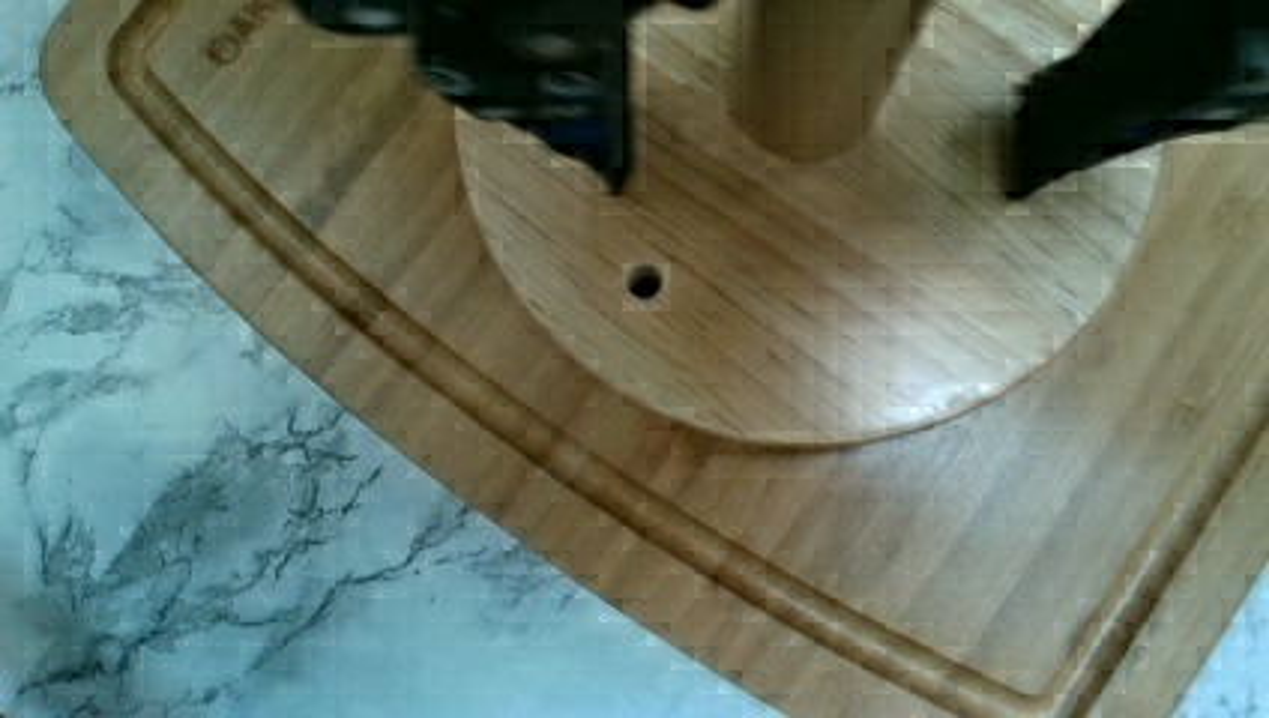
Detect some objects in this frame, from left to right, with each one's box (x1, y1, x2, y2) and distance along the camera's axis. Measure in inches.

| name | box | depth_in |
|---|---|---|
| wooden cutting board | [45, 0, 1269, 715] | 7.7 |
| round wooden board | [455, 0, 1158, 446] | 7.1 |
| wooden cylinder | [727, 0, 931, 162] | 6.1 |

